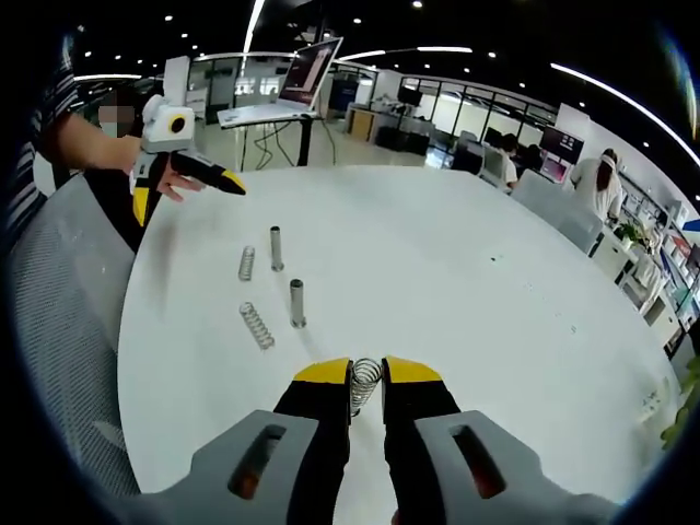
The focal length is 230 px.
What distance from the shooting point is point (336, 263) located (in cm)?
30.9

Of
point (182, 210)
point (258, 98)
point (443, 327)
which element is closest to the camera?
point (443, 327)

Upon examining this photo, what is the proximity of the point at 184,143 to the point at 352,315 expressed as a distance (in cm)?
31.4

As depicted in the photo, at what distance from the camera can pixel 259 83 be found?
3608 mm

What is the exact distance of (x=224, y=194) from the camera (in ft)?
1.371

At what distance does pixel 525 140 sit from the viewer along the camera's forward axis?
3509 millimetres

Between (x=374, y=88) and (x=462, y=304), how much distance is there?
6.098 meters

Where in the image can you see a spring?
(366, 384)

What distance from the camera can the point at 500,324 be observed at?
0.264 meters

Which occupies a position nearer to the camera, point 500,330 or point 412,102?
point 500,330

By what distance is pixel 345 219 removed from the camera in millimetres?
404

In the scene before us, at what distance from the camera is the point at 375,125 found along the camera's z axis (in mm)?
4243

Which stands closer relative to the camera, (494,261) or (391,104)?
(494,261)

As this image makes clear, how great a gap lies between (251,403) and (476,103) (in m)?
6.010

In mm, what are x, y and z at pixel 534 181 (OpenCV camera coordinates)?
(770, -344, 764)

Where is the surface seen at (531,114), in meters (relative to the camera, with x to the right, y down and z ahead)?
(3.717, -3.139, 3.216)

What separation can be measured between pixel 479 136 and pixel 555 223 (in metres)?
4.697

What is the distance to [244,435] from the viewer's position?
43 mm
